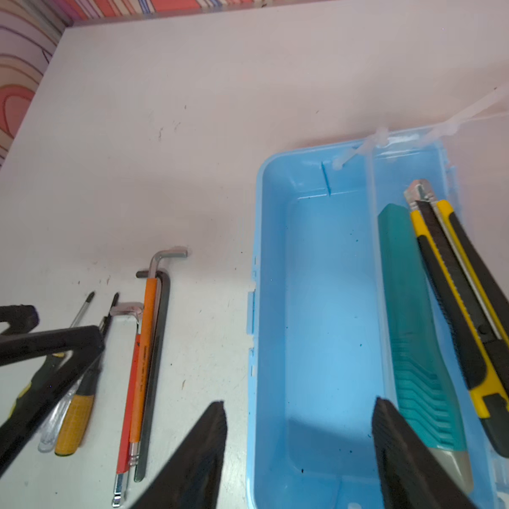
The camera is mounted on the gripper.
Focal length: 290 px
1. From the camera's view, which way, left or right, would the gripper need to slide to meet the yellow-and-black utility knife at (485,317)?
right
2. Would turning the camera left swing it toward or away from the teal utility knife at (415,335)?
away from
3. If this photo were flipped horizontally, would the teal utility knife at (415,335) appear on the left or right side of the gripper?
left
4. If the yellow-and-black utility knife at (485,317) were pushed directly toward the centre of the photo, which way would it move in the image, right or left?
left
